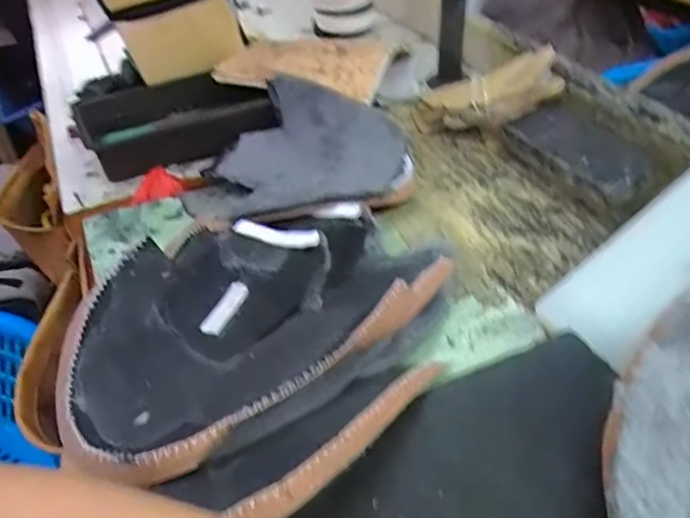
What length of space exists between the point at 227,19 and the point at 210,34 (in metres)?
0.03

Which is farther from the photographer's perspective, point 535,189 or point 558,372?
point 535,189

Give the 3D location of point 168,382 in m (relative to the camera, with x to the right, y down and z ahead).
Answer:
(-0.113, 0.079, 0.373)

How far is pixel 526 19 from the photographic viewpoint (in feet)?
3.68

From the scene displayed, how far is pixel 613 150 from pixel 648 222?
160 mm

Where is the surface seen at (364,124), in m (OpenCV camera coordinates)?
(0.020, -0.144, 0.626)

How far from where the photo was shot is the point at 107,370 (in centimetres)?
39.4

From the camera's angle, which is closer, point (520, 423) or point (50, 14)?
point (520, 423)

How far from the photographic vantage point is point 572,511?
307 millimetres

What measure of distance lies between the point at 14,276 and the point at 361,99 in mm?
651

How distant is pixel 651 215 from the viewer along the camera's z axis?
451 millimetres

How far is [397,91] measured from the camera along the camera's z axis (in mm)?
773

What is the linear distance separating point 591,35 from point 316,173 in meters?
1.02

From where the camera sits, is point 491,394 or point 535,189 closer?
point 491,394

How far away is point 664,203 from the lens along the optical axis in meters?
0.45

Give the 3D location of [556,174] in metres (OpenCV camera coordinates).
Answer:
(0.218, -0.086, 0.600)

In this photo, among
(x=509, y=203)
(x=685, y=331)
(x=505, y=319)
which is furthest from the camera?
(x=509, y=203)

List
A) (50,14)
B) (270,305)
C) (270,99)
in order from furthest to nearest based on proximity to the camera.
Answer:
(50,14) → (270,99) → (270,305)

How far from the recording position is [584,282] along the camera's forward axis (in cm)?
44.9

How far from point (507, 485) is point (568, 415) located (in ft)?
0.18

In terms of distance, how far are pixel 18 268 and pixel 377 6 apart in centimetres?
70.3

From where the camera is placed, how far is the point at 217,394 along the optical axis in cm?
35.6

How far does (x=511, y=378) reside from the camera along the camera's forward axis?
1.221ft
